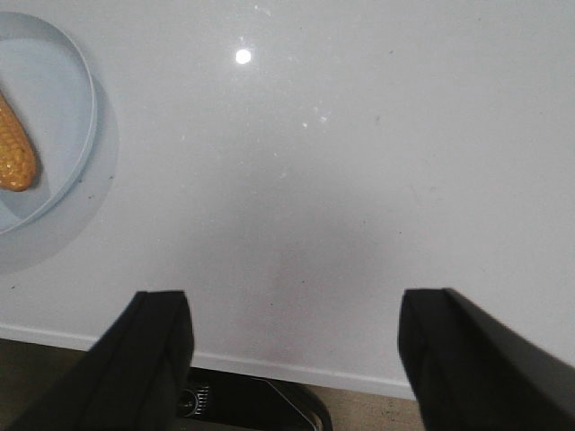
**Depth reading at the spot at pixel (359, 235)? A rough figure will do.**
303 mm

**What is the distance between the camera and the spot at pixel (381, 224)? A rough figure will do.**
303 mm

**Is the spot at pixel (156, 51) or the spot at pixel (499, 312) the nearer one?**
The spot at pixel (499, 312)

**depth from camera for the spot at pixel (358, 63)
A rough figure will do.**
329 mm

